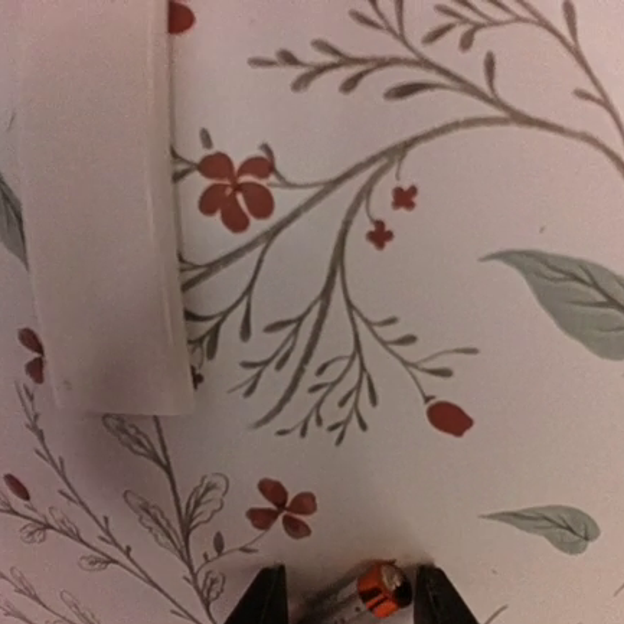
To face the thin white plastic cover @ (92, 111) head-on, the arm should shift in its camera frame up.
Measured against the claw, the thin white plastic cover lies left.
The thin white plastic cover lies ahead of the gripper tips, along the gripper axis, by 1.3cm.
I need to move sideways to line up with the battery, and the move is 0.1cm to the left.
